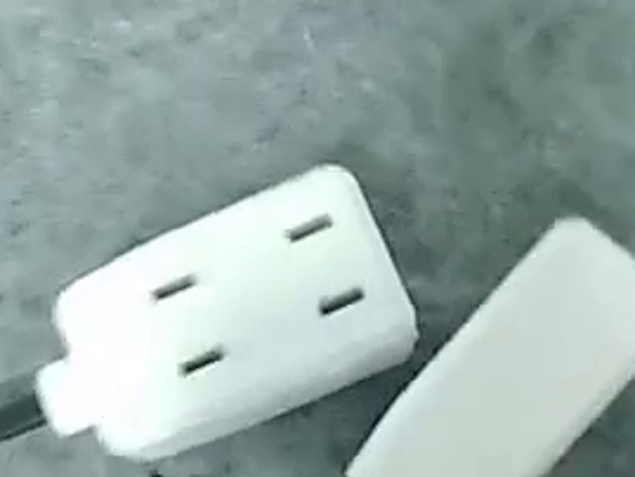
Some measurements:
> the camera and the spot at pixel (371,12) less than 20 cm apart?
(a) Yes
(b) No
(a) Yes
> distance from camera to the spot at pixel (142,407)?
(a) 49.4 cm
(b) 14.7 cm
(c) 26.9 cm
(b) 14.7 cm
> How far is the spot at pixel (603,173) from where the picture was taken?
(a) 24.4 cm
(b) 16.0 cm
(b) 16.0 cm
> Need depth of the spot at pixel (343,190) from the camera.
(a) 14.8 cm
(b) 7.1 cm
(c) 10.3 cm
(a) 14.8 cm
